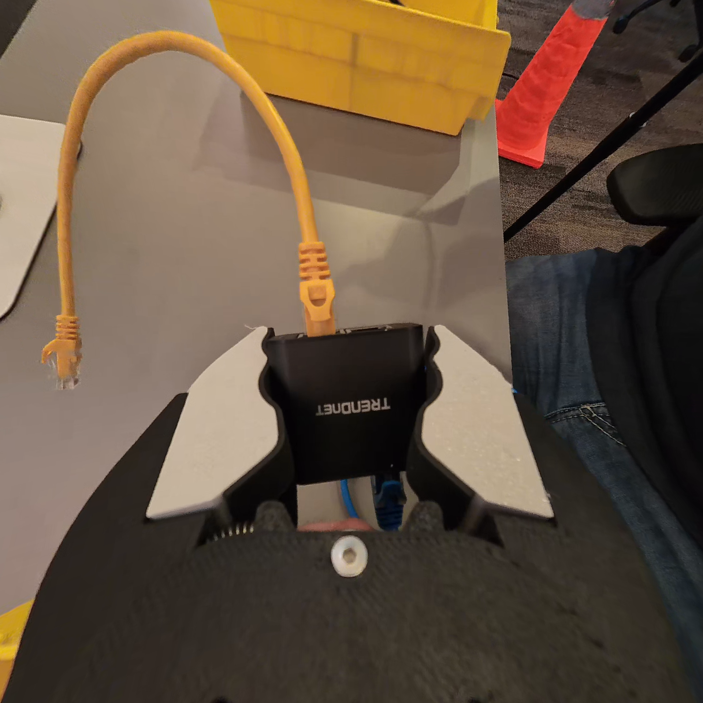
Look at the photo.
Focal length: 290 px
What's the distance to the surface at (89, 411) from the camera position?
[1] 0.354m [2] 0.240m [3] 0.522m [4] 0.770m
2
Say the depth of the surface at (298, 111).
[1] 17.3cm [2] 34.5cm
2
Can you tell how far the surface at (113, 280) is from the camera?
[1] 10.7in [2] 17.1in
1
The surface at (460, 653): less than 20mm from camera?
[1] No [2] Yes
1
